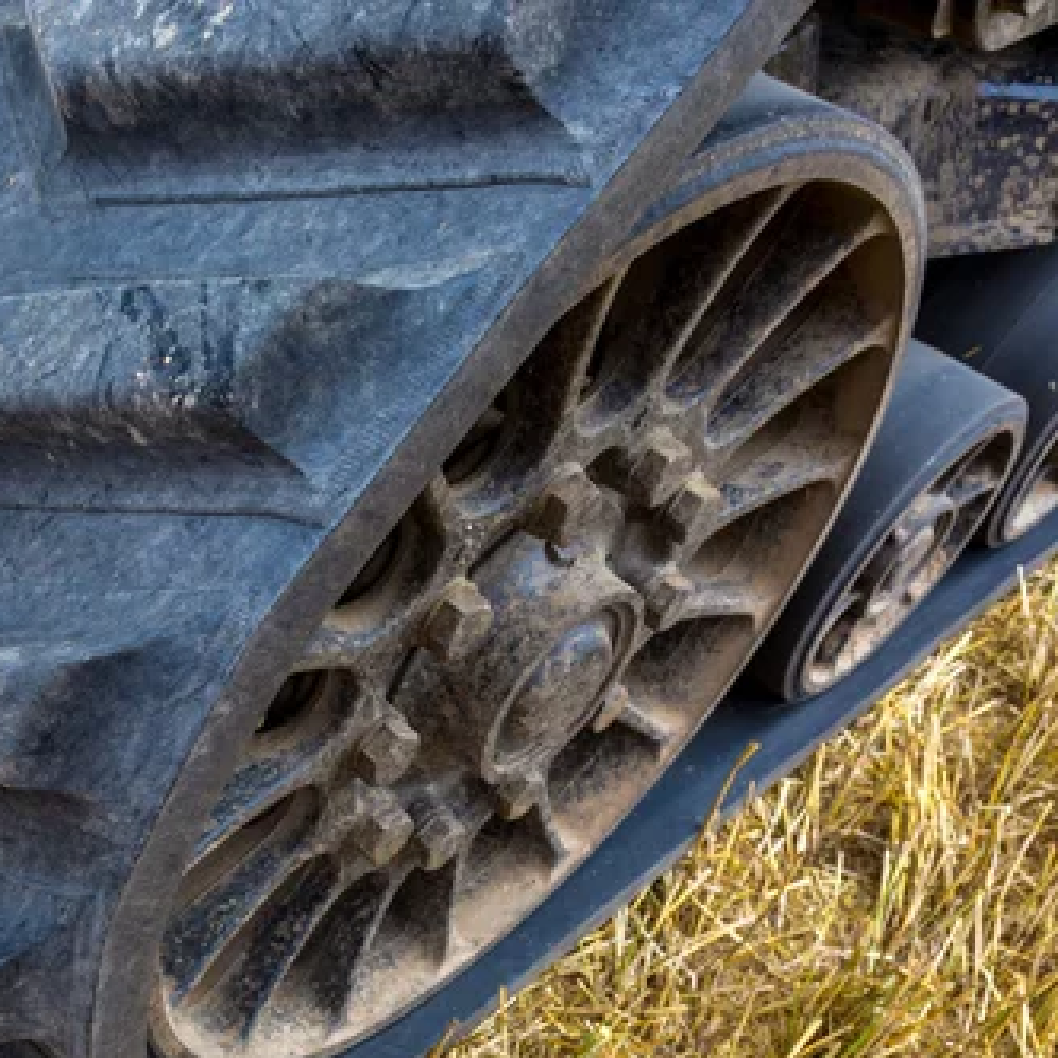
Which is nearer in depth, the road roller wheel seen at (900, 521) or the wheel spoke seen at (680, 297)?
wheel spoke

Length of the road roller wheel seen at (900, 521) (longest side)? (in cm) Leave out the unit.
30.6

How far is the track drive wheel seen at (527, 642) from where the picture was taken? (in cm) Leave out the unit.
165.4

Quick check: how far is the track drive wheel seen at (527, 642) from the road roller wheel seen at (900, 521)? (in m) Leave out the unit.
0.512

